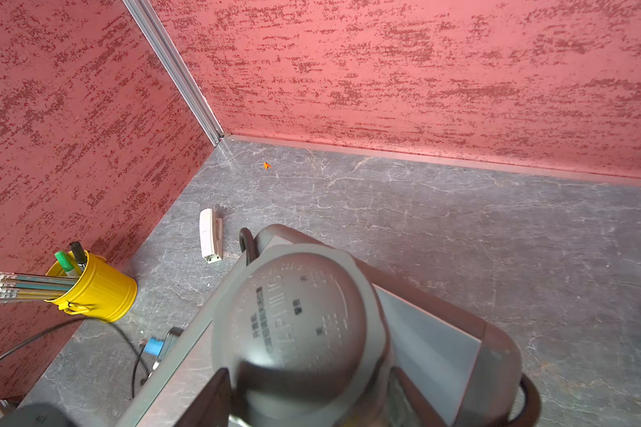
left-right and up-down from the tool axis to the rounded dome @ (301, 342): left 2 millimetres / up 20 millimetres
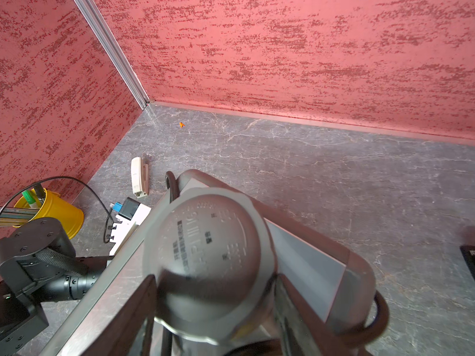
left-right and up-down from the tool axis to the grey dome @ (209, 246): left 2 millimetres / up 21 millimetres
